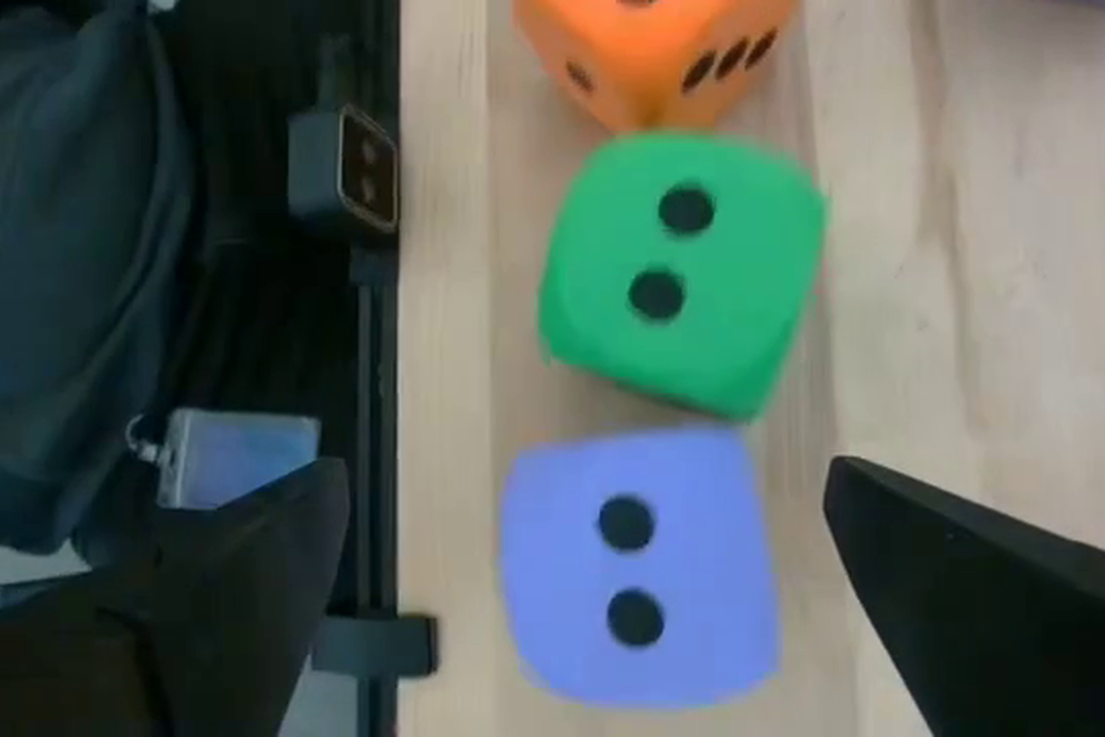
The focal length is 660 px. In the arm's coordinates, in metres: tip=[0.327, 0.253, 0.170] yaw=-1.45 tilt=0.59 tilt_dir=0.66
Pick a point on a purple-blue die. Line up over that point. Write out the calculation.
Purple-blue die: pixel (637, 564)
Where the gripper would land: (654, 476)
Error right in the picture ≈ -0.005 m
Error up in the picture ≈ -0.025 m
Picture right, in the arm's axes = (cos(yaw), sin(yaw)) = (cos(-1.45), sin(-1.45)) = (0.121, -0.993)
Picture up, in the arm's axes = (-sin(yaw), cos(yaw)) = (0.993, 0.121)
Move = error right × picture right + error up × picture up = -0.005 × (0.121, -0.993) + (-0.025) × (0.993, 0.121) = (-0.025, 0.002) m
Target = tip + move = (0.327, 0.253) + (-0.025, 0.002) = (0.302, 0.255) m
Length of the move = √((-0.025)² + 0.002²) = 0.025 m
Lined up already (within 0.02 m)? 0.025 ≥ 0.02, so no
